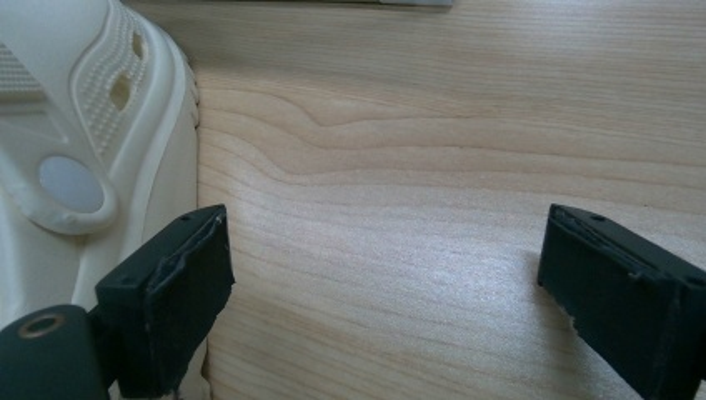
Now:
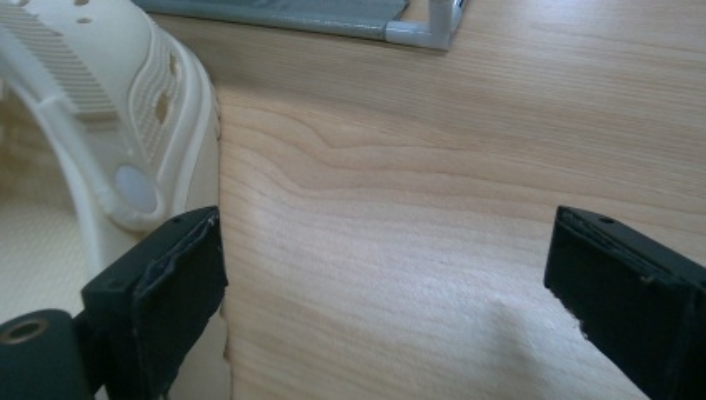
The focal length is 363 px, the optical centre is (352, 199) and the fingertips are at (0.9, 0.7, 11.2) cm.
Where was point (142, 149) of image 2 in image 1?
[89, 137]
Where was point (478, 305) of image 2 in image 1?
[502, 303]
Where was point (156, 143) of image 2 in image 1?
[110, 131]
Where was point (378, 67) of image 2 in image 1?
[372, 32]
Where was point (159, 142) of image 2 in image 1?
[114, 130]
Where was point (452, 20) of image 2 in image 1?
out of view
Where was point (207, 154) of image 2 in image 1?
[181, 142]
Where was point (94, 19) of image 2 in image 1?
out of view
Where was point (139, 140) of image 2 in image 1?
[84, 127]
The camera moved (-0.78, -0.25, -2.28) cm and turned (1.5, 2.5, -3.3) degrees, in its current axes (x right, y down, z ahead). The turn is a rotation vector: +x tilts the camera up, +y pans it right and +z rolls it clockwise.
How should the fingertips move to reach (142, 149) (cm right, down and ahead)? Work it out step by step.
Same point in image 1: (89, 137)
Lens distortion: small
Without the rotation = (89, 137) rotated by (-1.5, -2.5, 3.3) degrees = (69, 129)
Shift in x = 69 − 142 = -73 px
Pixels from centre = 69 − 352 = -283 px
Depth = (focal length × move right − pixels from centre × move ahead) ÷ shift = (363 × (-0.78) − (-283) × (-2.28)) ÷ (-73) = (-283.14 − 645.24) ÷ (-73) = -928.38 ÷ (-73) = 12.7 cm
Right of the camera = (x − centre x) × depth ÷ focal length = (142 − 352) × 12.7 ÷ 363 = -7.3 cm
Down from the camera = (y − centre y) × depth ÷ focal length = (149 − 199) × 12.7 ÷ 363 = -1.7 cm
From the fingertips = (right, down, depth) − fingertips = (-7.3, -1.7, 12.7) − (0.9, 0.7, 11.2) = (-8.2, -2.4, 1.5) cm
Between the fingers? no
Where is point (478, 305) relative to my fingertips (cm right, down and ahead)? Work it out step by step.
Same point in image 1: (502, 303)
Lens distortion: small
Without the rotation = (502, 303) rotated by (-1.5, -2.5, 3.3) degrees = (479, 320)
Shift in y = 320 − 305 = 15 px
Pixels from centre = 320 − 199 = 121 px
Depth = (focal length × move down − pixels from centre × move ahead) ÷ shift = (363 × (-0.25) − 121 × (-2.28)) ÷ 15 = (-90.75 − (-275.88)) ÷ 15 = 185.13 ÷ 15 = 12.3 cm
Right of the camera = (x − centre x) × depth ÷ focal length = (478 − 352) × 12.3 ÷ 363 = 4.3 cm
Down from the camera = (y − centre y) × depth ÷ focal length = (305 − 199) × 12.3 ÷ 363 = 3.6 cm
From the fingertips = (right, down, depth) − fingertips = (4.3, 3.6, 12.3) − (0.9, 0.7, 11.2) = (3.4, 2.9, 1.1) cm
Between the fingers? no
